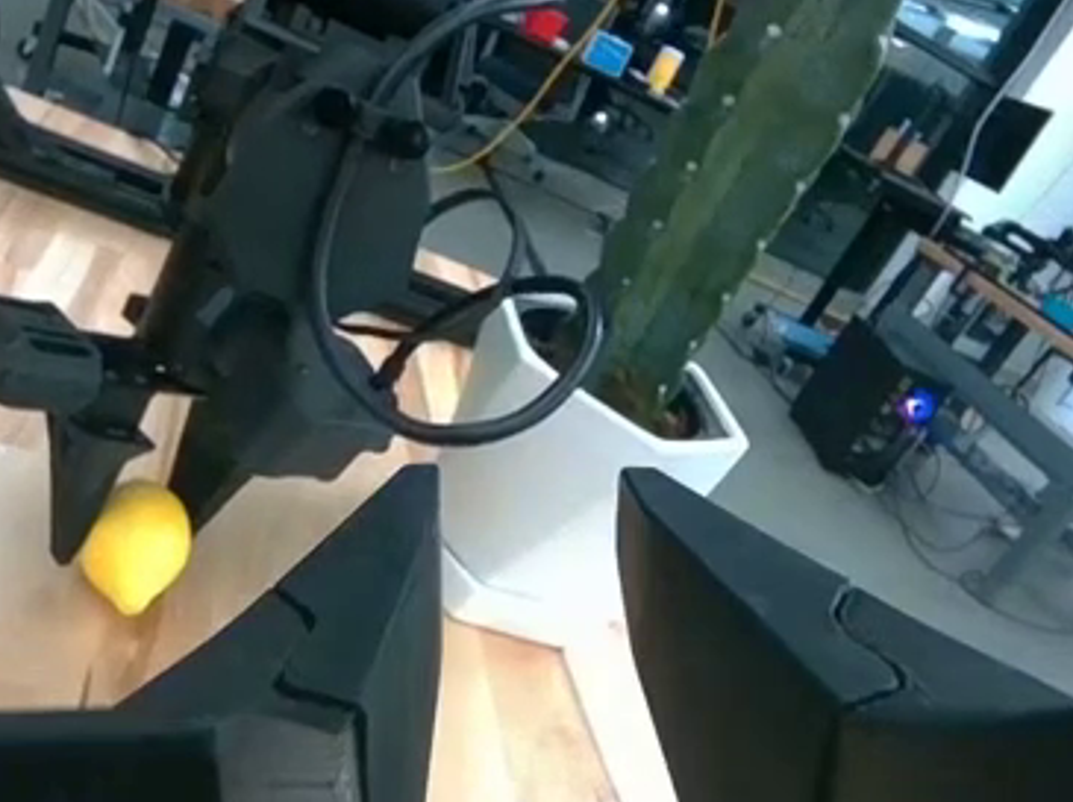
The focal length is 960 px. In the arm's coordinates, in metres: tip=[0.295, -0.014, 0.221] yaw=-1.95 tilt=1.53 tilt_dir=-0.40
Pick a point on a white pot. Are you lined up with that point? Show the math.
White pot: pixel (539, 453)
Going straight down, the gripper lands: below the picture
Gap right in the picture ~ 0.091 m
Gap up in the picture ~ 0.290 m
Picture right, in the arm's axes = (cos(yaw), sin(yaw)) = (cos(-1.95), sin(-1.95)) = (-0.370, -0.929)
Picture up, in the arm's axes = (-sin(yaw), cos(yaw)) = (0.929, -0.370)
Move = gap right * picture right + gap up * picture up = 0.091 * (-0.370, -0.929) + 0.290 * (0.929, -0.370) = (0.236, -0.192) m
Target = tip + move = (0.295, -0.014) + (0.236, -0.192) = (0.531, -0.206) m
Distance to move = sqrt(0.236**2 + (-0.192)**2) = 0.304 m
Lined up (within 0.02 m)? 0.304 >= 0.02, so no
